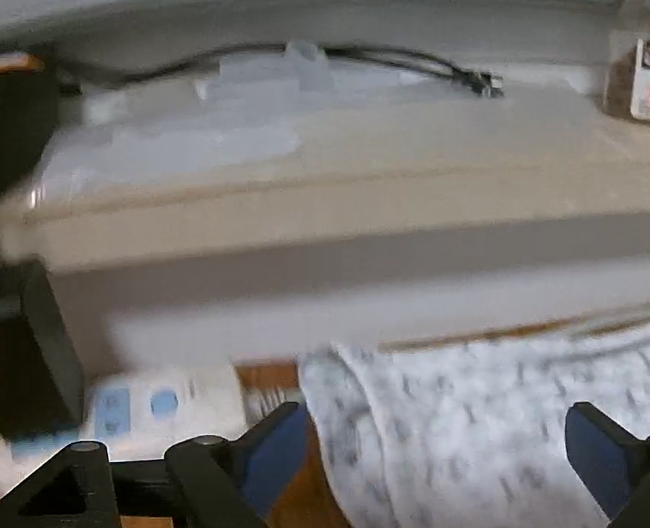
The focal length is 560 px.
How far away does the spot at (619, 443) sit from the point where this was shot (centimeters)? 9.4 cm
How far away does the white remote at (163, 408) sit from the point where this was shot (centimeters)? 22.3 cm
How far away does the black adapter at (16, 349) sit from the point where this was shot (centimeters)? 18.3 cm
